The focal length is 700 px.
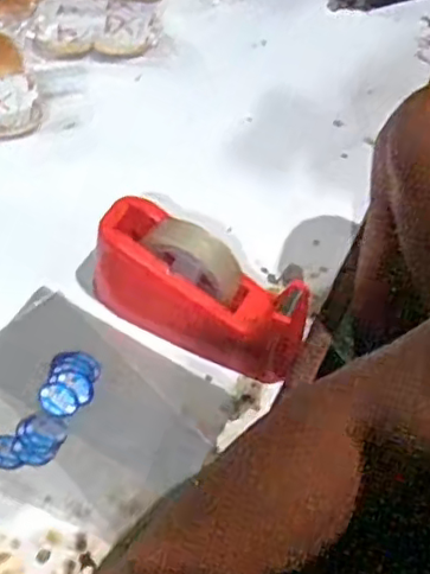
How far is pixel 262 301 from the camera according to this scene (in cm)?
64.3

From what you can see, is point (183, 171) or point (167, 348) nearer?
point (167, 348)

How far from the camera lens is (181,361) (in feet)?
2.193

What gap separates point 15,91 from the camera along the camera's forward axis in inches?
30.33

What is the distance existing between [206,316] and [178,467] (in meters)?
0.135

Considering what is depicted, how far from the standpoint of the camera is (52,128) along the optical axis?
80.1cm

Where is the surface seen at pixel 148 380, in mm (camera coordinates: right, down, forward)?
(-63, 87, 655)

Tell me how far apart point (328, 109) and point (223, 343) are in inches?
13.82

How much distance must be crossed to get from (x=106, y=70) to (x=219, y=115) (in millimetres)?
159

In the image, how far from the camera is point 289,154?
826mm

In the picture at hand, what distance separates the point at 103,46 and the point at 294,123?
258 mm

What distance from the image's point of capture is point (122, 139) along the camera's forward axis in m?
0.817

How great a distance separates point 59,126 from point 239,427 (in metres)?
0.411

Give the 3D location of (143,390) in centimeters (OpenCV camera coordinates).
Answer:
(-6.7, 9.6, 64.9)

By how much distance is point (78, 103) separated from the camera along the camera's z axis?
0.826 metres

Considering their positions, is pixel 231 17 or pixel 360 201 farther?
pixel 231 17

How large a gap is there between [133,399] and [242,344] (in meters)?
0.112

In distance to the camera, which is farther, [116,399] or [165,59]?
[165,59]

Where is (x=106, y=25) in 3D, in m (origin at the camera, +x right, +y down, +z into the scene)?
(-0.138, -0.329, 0.867)

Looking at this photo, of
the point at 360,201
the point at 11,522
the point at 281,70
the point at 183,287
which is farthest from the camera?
the point at 281,70

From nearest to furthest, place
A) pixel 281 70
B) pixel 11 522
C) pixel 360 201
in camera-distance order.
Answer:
1. pixel 11 522
2. pixel 360 201
3. pixel 281 70

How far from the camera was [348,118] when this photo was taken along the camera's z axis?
84.6 cm

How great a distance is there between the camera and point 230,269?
2.017 feet
